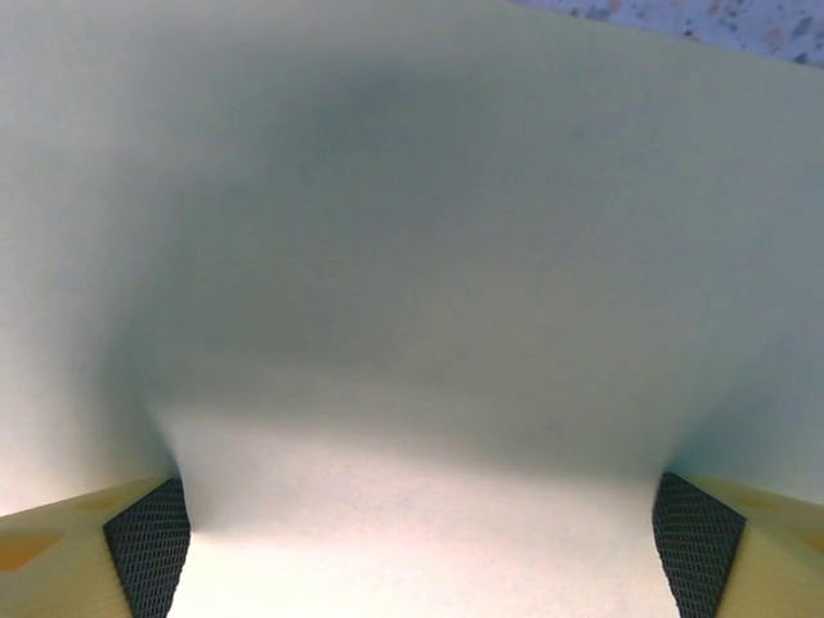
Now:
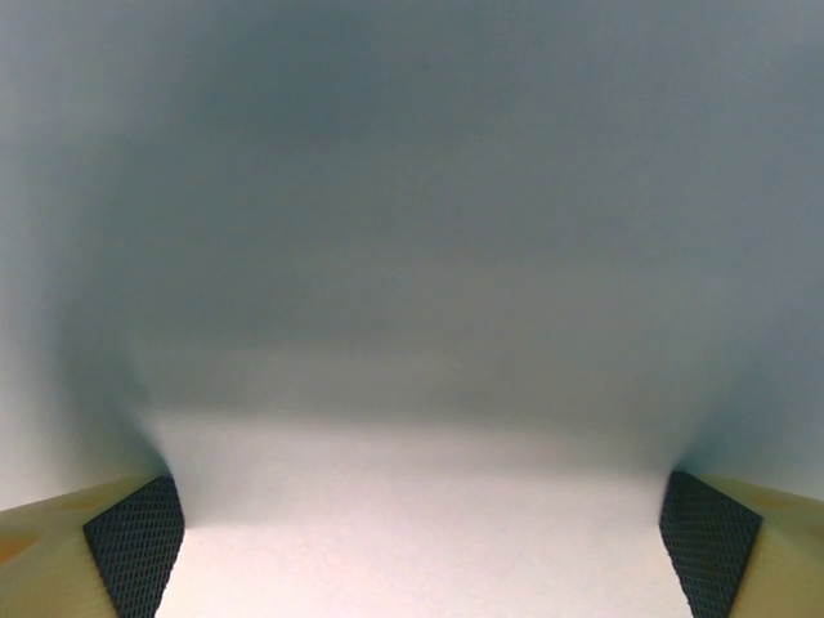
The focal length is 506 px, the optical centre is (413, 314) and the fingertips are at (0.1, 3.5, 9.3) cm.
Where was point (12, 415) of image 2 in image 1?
[50, 411]
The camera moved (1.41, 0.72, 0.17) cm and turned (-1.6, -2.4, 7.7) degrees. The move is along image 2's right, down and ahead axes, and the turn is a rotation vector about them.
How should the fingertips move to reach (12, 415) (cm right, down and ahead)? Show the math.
Match in image 1: (50, 411)
Lens distortion: small
Without the rotation = (50, 411) rotated by (1.6, 2.4, -7.7) degrees = (98, 439)
Parallax in x = 98 − 12 = 86 px
Pixels from centre = 98 − 413 = -315 px
Depth = (focal length × move right − pixels from centre × move ahead) / parallax = (506 × 1.41 − (-315) × 0.17) / 86 = (713.46 − (-53.55)) / 86 = 767.01 / 86 = 8.9 cm
Right of the camera = (x − centre x) × depth / focal length = (12 − 413) × 8.9 / 506 = -7.1 cm
Down from the camera = (y − centre y) × depth / focal length = (415 − 314) × 8.9 / 506 = 1.8 cm
From the fingertips = (right, down, depth) − fingertips = (-7.1, 1.8, 8.9) − (0.1, 3.5, 9.3) = (-7.2, -1.7, -0.4) cm
Between the fingers? no
